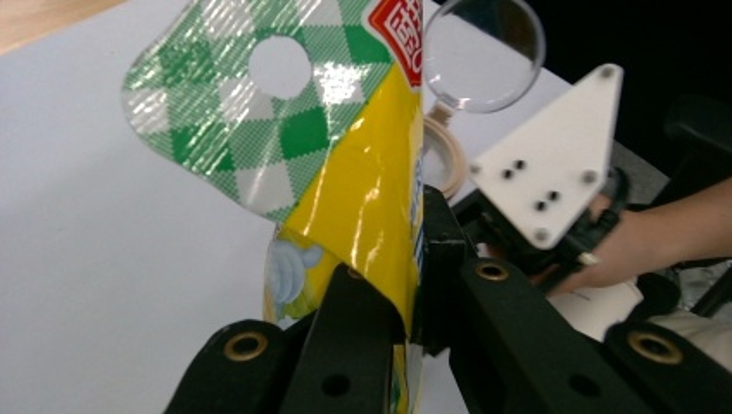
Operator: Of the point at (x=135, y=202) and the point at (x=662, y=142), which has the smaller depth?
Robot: the point at (x=135, y=202)
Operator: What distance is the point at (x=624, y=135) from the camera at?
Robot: 120.7 cm
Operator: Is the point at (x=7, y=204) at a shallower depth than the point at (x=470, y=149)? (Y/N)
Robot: Y
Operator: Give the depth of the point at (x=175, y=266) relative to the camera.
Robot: 27.2 cm
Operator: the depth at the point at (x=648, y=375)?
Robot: 5.3 cm
